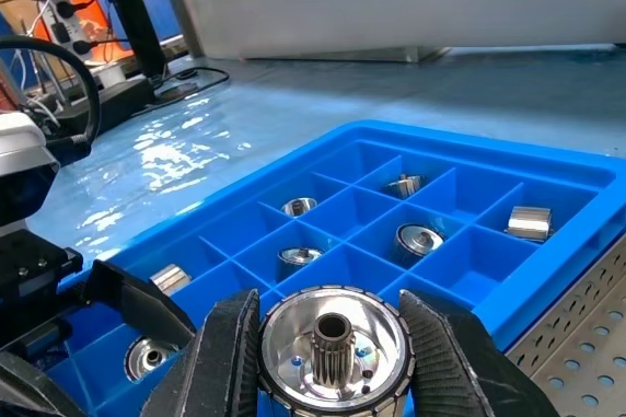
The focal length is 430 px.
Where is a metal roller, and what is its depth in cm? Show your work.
Position in the image: (335, 351)
Edges: (261, 373), (412, 373)
Span in the image = 412 - 261 = 151 px
Actual span ≈ 3.0 cm
Depth = focal length · actual span / span in the image = 430 · 3.0 / 151 = 8.5 cm
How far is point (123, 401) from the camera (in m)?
0.20
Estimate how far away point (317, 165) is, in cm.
34.6
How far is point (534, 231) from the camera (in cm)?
23.2
